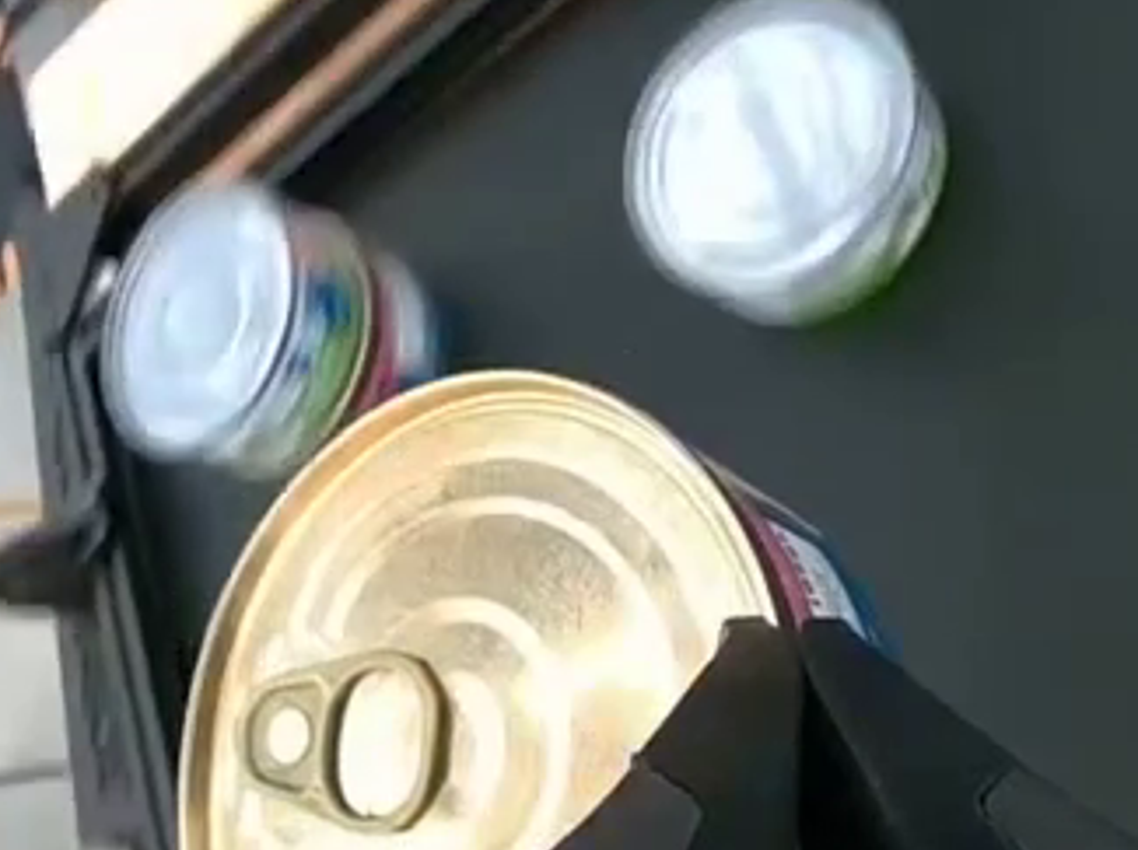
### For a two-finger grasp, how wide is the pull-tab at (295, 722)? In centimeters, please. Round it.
2cm

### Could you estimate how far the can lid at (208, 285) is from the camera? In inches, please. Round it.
13in

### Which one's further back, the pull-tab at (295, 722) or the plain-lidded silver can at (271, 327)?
the plain-lidded silver can

